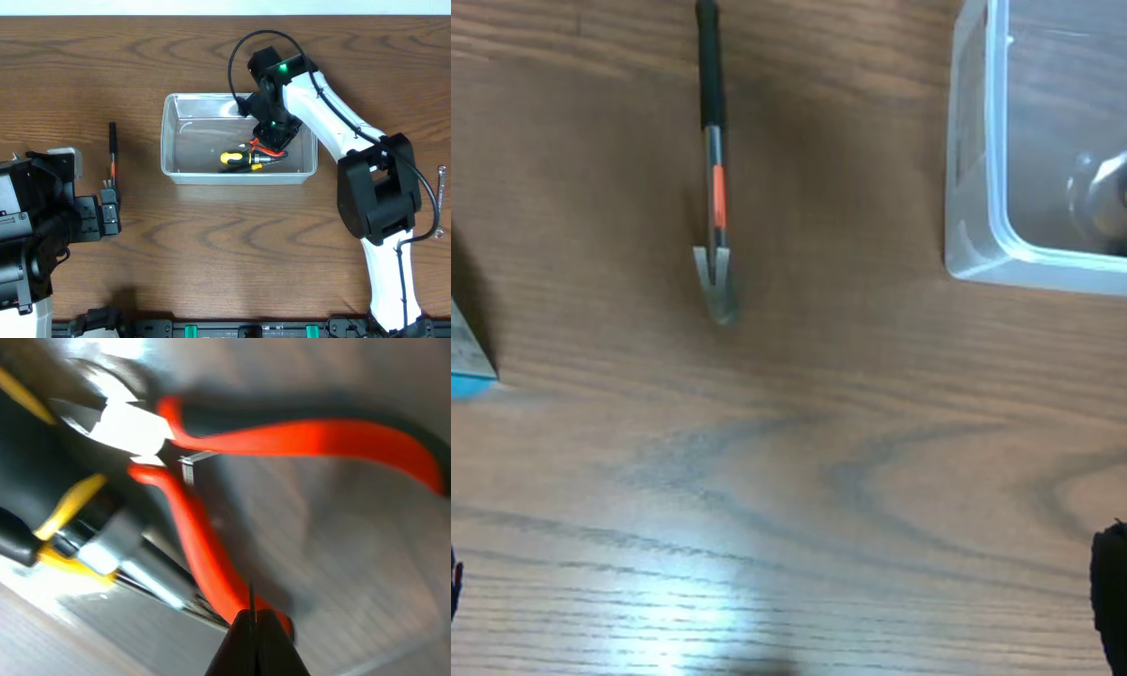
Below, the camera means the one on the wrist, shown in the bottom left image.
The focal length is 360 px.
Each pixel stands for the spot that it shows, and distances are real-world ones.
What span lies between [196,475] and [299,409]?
0.038m

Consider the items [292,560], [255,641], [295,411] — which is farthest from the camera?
[292,560]

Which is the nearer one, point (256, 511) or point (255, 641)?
point (255, 641)

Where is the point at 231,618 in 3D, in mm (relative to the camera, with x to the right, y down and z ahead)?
(2, 39, 124)

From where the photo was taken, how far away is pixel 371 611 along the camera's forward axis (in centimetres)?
13.1

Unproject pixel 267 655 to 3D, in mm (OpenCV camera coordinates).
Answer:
(8, 28, 66)

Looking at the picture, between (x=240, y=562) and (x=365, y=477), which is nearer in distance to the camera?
(x=365, y=477)

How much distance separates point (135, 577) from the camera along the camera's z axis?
0.119 meters

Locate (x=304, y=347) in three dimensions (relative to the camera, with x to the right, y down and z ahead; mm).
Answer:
(21, -43, 93)

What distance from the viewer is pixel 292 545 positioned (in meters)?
0.122

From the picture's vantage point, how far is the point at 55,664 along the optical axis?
0.165 meters

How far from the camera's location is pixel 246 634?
0.249 ft

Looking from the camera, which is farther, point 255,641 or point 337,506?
point 337,506

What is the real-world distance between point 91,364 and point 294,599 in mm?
102

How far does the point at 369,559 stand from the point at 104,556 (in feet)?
0.281

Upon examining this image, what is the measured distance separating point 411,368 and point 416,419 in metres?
0.014

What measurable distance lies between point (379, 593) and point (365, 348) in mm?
84

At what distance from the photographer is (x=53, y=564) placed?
0.113 m

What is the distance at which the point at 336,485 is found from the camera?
4.31 inches

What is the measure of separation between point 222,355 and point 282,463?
0.036 m

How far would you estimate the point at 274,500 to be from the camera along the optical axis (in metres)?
0.114

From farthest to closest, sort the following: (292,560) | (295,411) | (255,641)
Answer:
(292,560), (295,411), (255,641)

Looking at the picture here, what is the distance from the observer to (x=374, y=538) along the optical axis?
11.6 cm
